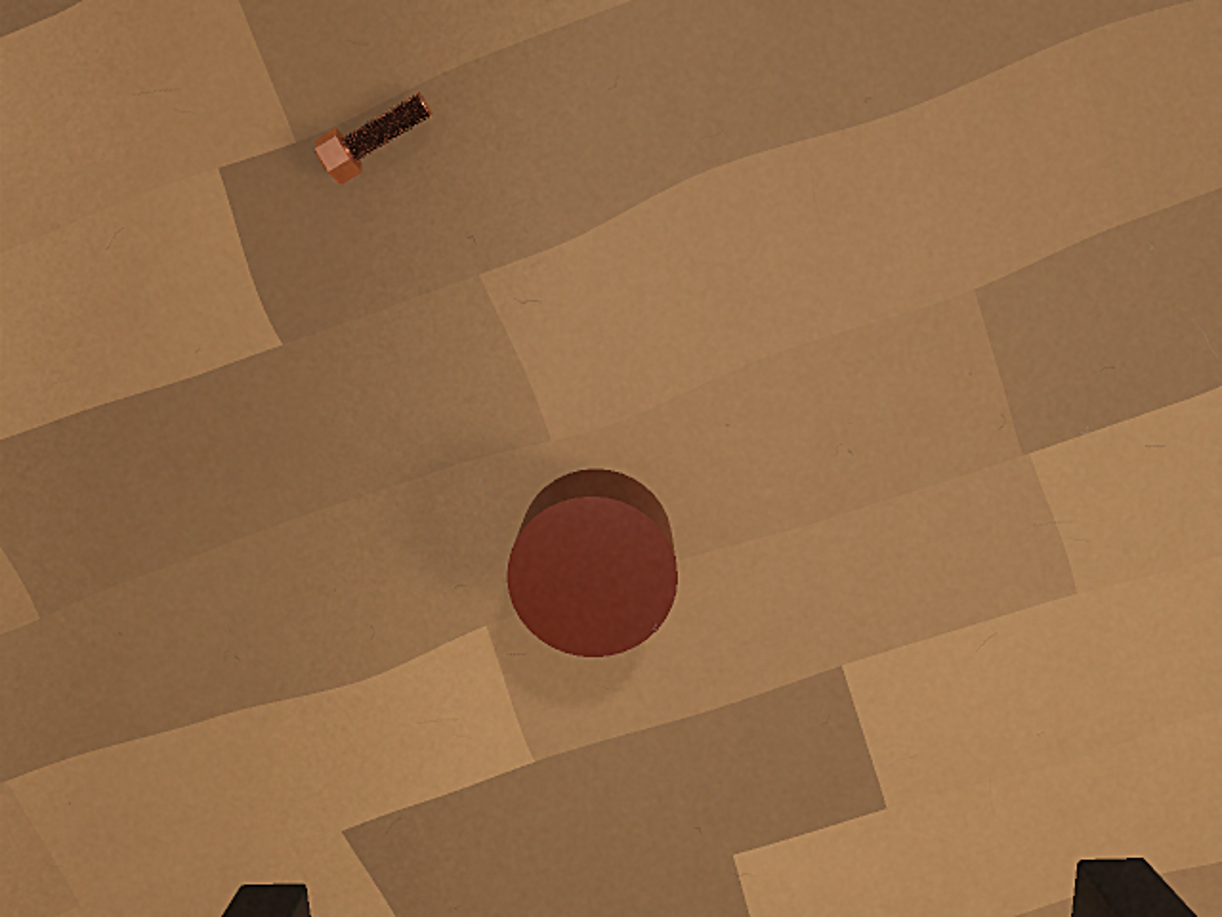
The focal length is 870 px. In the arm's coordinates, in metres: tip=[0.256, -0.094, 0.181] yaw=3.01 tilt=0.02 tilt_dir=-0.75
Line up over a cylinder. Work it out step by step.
Cylinder: pixel (594, 564)
Going straight down, the gripper lands at: (659, 580)
Offset right in the picture ≈ -0.015 m
Offset up in the picture ≈ 0.004 m
Picture right, in the arm's axes = (cos(yaw), sin(yaw)) = (cos(3.01), sin(3.01)) = (-0.991, 0.131)
Picture up, in the arm's axes = (-sin(yaw), cos(yaw)) = (-0.131, -0.991)
Move = offset right * picture right + offset up * picture up = -0.015 * (-0.991, 0.131) + 0.004 * (-0.131, -0.991) = (0.014, -0.006) m
Goal = tip + move = (0.256, -0.094) + (0.014, -0.006) = (0.270, -0.100) m
Length of the move = sqrt(0.014^2 + (-0.006)^2) = 0.015 m
Lined up before moving (within 0.02 m)? 0.015 < 0.02, so yes
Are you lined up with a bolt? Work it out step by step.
Bolt: pixel (367, 138)
Going straight down, the gripper lands at: (659, 580)
Offset right in the picture ≈ -0.060 m
Offset up in the picture ≈ 0.098 m
Picture right, in the arm's axes = (cos(yaw), sin(yaw)) = (cos(3.01), sin(3.01)) = (-0.991, 0.131)
Picture up, in the arm's axes = (-sin(yaw), cos(yaw)) = (-0.131, -0.991)
Move = offset right * picture right + offset up * picture up = -0.060 * (-0.991, 0.131) + 0.098 * (-0.131, -0.991) = (0.047, -0.105) m
Goal = tip + move = (0.256, -0.094) + (0.047, -0.105) = (0.303, -0.199) m
Length of the move = sqrt(0.047^2 + (-0.105)^2) = 0.115 m
Lined up (within 0.02 m)? 0.115 >= 0.02, so no
